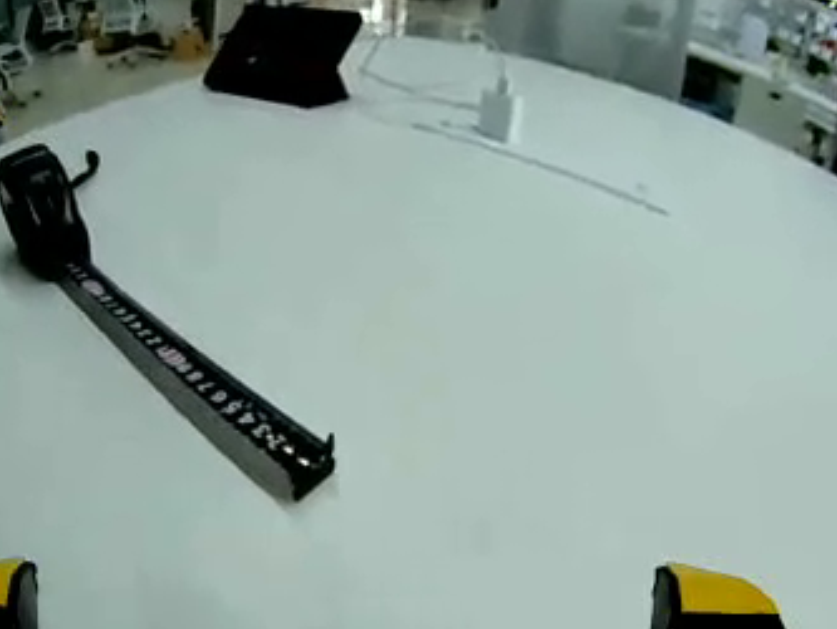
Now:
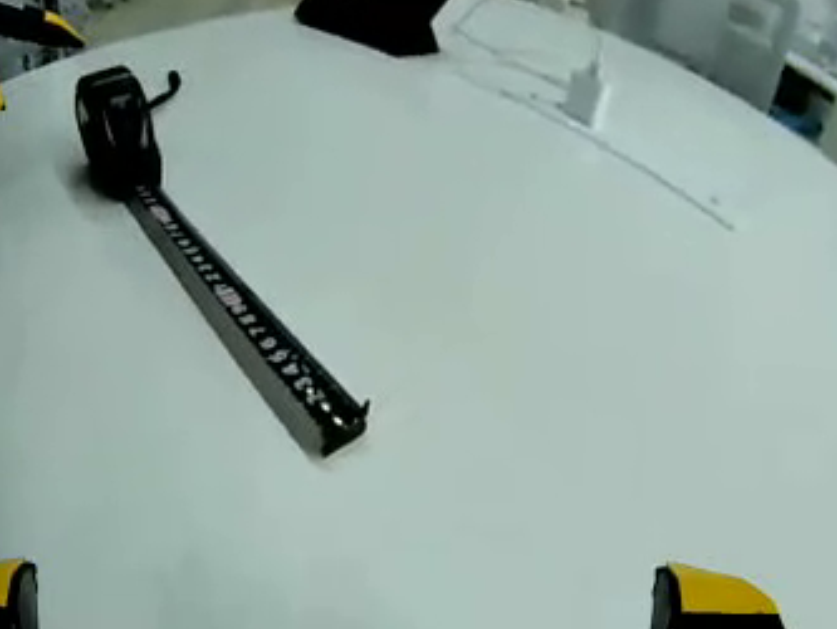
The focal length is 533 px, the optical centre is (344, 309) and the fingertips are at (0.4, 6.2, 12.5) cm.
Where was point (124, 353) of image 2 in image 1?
[74, 428]
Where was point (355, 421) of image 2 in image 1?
[322, 459]
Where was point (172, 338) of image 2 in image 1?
[121, 406]
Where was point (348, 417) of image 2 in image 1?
[314, 456]
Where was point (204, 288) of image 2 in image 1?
[147, 352]
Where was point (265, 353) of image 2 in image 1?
[217, 407]
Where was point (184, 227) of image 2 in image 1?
[118, 297]
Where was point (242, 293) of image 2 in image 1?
[186, 352]
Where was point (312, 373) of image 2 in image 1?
[270, 419]
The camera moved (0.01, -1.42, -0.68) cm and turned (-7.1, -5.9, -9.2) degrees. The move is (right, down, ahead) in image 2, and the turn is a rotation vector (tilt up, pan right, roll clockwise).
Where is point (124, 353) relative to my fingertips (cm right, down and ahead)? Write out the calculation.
Same point in image 1: (74, 428)
Lens distortion: too large to triangulate
Depth by eye ≈ 25.6 cm
Right of the camera ≈ -11.3 cm
Down from the camera ≈ 2.2 cm
From the fingertips = (right, down, depth) − fingertips = (-11.3, 2.2, 25.6) − (0.4, 6.2, 12.5) = (-11.7, -4.0, 13.1) cm
Between the fingers? no
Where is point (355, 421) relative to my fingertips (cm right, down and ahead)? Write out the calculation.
Same point in image 1: (322, 459)
Lens distortion: small
Without the rotation = (322, 459) rotated by (7.1, 5.9, 9.2) degrees = (359, 389)
Parallax in y = 389 − 421 = -32 px
Pixels from centre = 389 − 309 = 80 px
Depth = (focal length × move down − pixels from centre × move ahead) / parallax = (533 × (-1.42) − 80 × (-0.68)) / (-32) = (-756.86 − (-54.4)) / (-32) = -702.46 / (-32) = 22.0 cm
Right of the camera = (x − centre x) × depth / focal length = (355 − 344) × 22.0 / 533 = 0.5 cm
Down from the camera = (y − centre y) × depth / focal length = (421 − 309) × 22.0 / 533 = 4.6 cm
From the fingertips = (right, down, depth) − fingertips = (0.5, 4.6, 22.0) − (0.4, 6.2, 12.5) = (0.1, -1.6, 9.5) cm
Between the fingers? no
